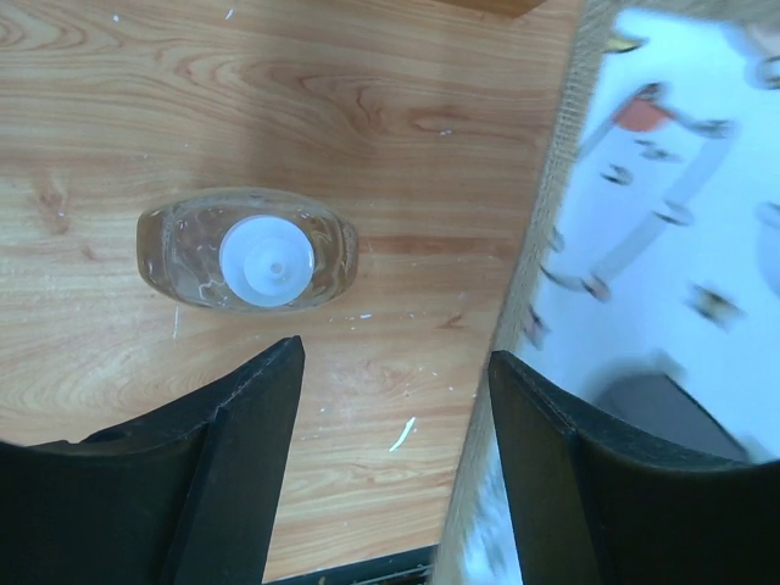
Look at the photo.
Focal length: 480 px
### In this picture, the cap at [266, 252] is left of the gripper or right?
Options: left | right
left

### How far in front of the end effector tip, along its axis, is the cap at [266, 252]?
19 mm

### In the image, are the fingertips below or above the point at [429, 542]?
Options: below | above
above

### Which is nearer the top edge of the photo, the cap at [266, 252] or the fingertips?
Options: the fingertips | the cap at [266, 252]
the cap at [266, 252]

